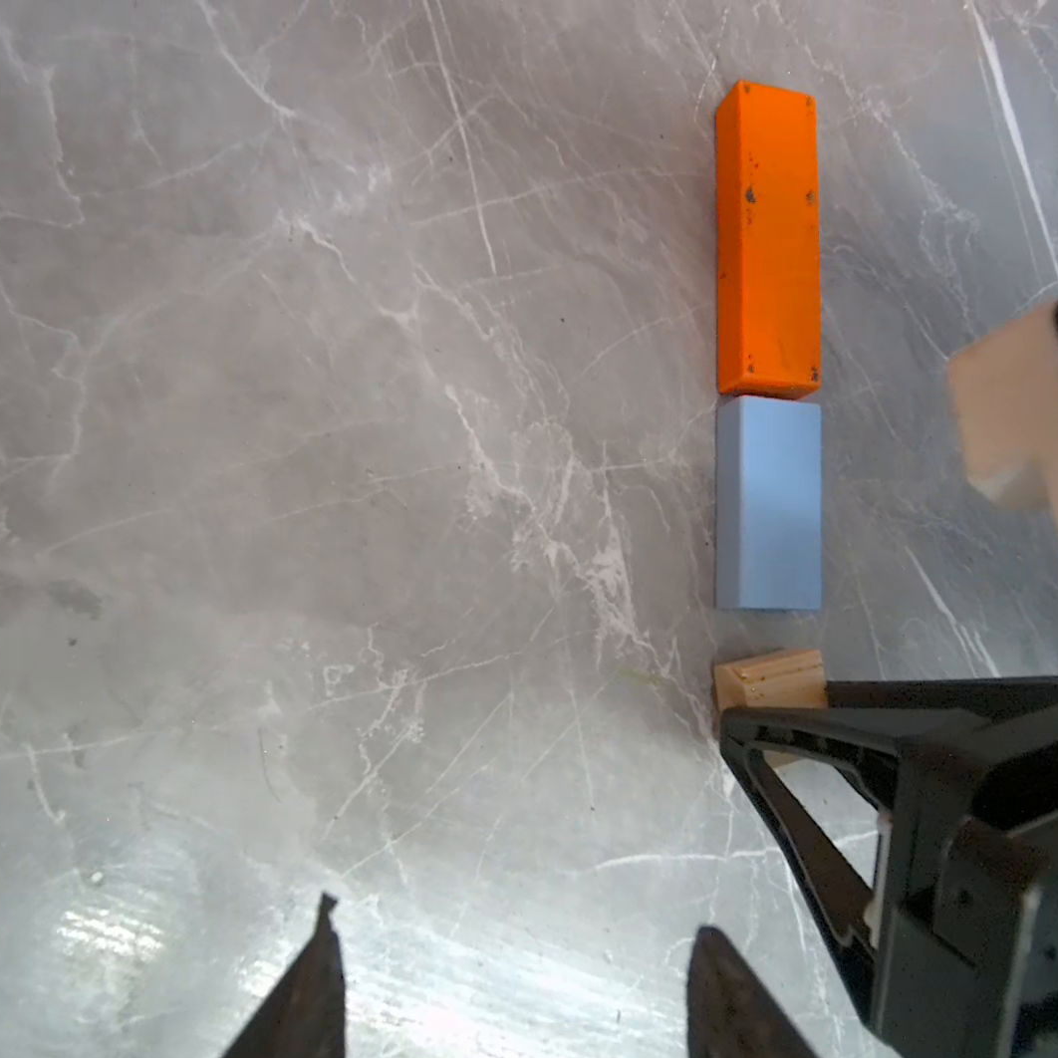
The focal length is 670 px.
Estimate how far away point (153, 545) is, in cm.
16.9
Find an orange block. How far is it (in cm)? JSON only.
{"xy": [765, 205], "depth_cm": 20.5}
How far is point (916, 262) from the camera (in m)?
0.239
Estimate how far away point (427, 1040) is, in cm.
18.3
